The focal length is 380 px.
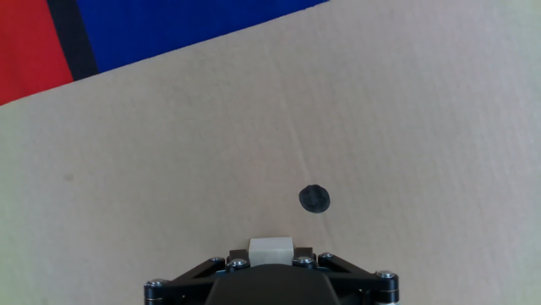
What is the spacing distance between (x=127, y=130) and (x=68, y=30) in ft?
0.282

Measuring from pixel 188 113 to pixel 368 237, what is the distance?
16.2cm

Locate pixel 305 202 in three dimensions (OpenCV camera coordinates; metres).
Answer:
(0.024, 0.033, 0.284)

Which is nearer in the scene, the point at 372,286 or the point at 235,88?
the point at 372,286

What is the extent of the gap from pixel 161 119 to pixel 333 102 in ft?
0.416

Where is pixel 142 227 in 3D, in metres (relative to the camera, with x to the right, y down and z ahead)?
(-0.097, 0.051, 0.284)

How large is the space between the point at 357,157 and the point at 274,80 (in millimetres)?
83

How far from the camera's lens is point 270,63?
280 mm

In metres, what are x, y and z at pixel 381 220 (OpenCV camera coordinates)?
(0.080, 0.047, 0.285)

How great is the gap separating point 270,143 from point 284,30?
0.271 ft

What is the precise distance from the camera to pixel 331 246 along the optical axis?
0.286m

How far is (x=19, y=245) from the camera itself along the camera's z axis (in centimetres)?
28.4

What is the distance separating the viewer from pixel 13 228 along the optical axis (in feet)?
0.929

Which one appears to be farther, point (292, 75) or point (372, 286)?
point (292, 75)

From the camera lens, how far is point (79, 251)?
11.19 inches

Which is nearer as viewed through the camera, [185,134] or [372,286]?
[372,286]

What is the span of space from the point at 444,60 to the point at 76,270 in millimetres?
312

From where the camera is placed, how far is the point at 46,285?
0.285 meters

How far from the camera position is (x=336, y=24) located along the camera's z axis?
0.914 feet

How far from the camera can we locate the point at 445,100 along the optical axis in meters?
0.281

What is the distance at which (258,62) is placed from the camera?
280mm
